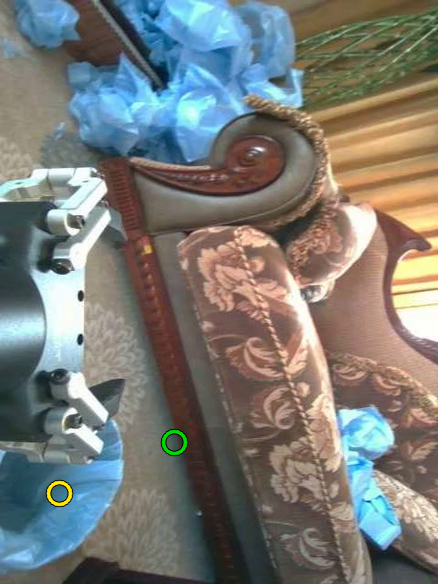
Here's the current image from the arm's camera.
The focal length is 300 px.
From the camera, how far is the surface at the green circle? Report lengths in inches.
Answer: 46.2
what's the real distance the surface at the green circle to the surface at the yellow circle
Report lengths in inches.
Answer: 27.5
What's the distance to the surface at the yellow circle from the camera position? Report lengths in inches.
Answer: 20.4
